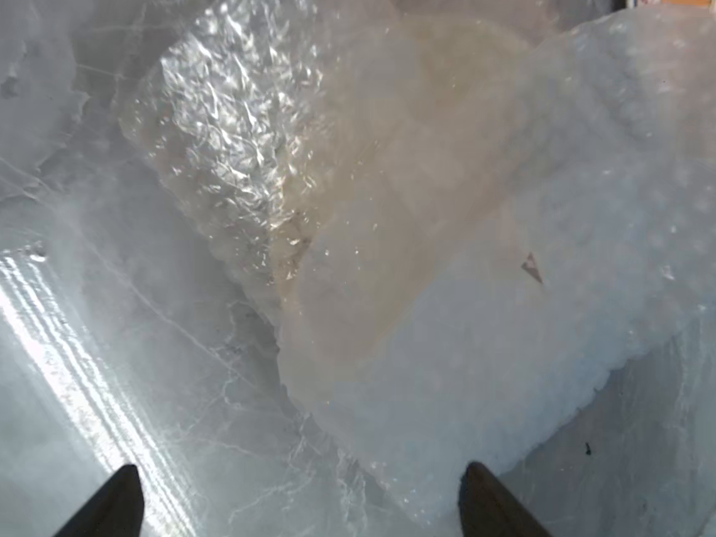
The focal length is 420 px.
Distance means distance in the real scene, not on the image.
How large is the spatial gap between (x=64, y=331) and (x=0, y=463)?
0.172ft

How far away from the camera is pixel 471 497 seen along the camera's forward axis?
0.316 feet

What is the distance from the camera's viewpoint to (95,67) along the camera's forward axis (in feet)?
0.465

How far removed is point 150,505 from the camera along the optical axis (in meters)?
0.171

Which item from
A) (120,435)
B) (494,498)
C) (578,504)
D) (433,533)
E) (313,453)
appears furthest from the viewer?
(578,504)

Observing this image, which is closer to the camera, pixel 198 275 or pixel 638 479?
pixel 198 275

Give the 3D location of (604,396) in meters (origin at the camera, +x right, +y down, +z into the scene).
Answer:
(0.132, 0.064, 0.255)

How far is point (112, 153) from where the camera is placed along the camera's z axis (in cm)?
14.8

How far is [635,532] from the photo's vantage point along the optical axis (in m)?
0.278

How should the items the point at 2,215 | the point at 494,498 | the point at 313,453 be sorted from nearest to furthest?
the point at 494,498
the point at 2,215
the point at 313,453

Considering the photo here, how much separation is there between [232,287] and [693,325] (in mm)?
264

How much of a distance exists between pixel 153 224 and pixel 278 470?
0.375ft

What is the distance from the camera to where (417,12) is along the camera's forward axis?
186 mm

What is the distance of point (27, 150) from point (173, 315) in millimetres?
78

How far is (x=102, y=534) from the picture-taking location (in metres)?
0.073

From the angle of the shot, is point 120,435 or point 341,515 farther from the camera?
point 341,515

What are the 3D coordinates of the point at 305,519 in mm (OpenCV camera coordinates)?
(-26, 107, 198)

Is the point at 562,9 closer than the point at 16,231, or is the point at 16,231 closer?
the point at 16,231

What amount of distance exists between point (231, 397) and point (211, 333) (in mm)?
28

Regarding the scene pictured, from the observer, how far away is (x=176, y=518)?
0.576 ft

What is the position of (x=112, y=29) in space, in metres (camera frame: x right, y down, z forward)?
(-0.091, -0.083, 0.142)

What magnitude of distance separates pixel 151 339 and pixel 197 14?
0.395ft

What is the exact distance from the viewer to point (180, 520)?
0.578 feet
